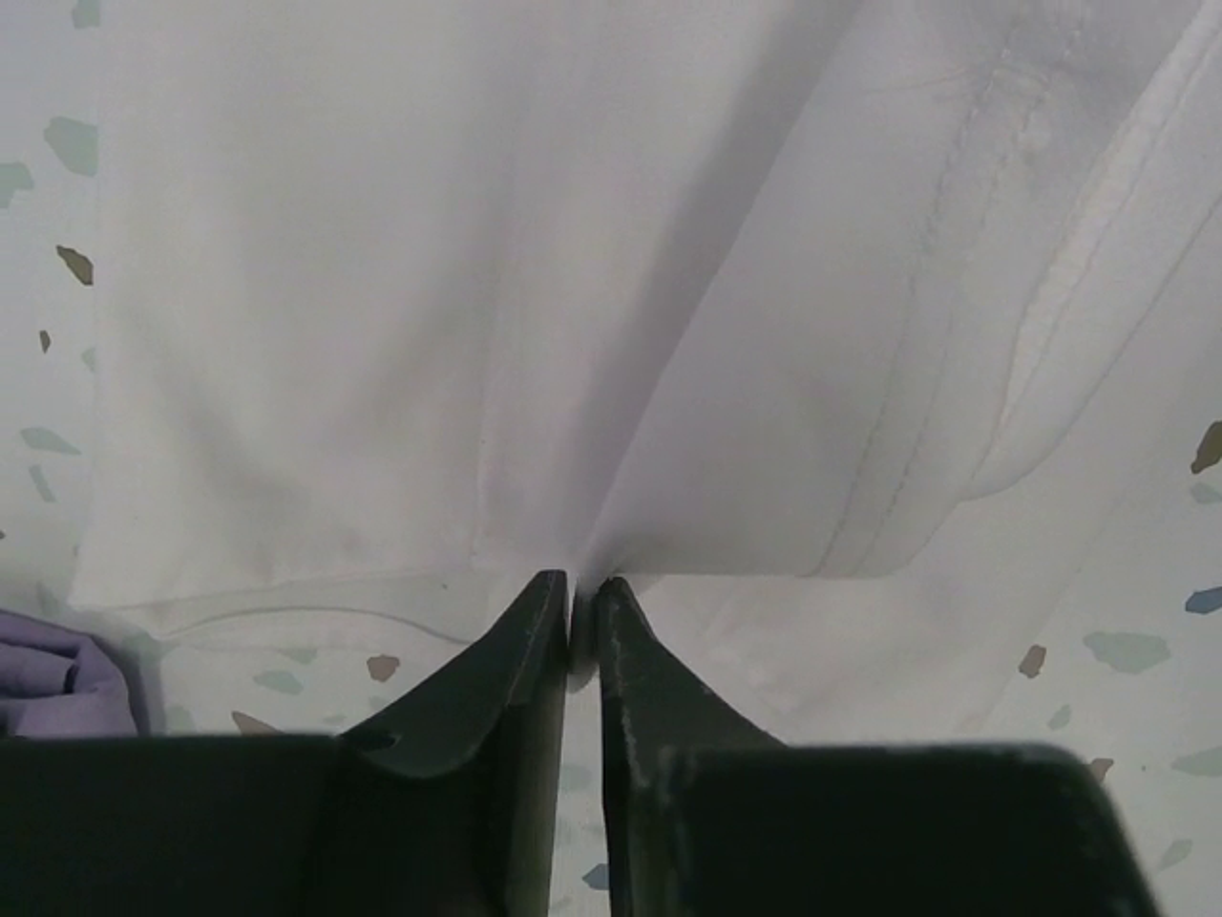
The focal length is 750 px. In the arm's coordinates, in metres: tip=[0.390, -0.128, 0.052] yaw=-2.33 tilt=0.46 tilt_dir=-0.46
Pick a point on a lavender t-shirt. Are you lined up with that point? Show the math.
Lavender t-shirt: pixel (54, 681)
Going straight down, the gripper lands at: (608, 509)
Gap right in the image ≈ -0.152 m
Gap up in the image ≈ -0.056 m
Image right, in the arm's axes = (cos(yaw), sin(yaw)) = (cos(-2.33), sin(-2.33)) = (-0.688, -0.725)
Image up, in the arm's axes = (-sin(yaw), cos(yaw)) = (0.725, -0.688)
Move = gap right × image right + gap up × image up = -0.152 × (-0.688, -0.725) + (-0.056) × (0.725, -0.688) = (0.064, 0.149) m
Target = tip + move = (0.390, -0.128) + (0.064, 0.149) = (0.454, 0.021) m
Length of the move = √(0.064² + 0.149²) = 0.162 m
Lined up (within 0.02 m)? 0.162 ≥ 0.02, so no
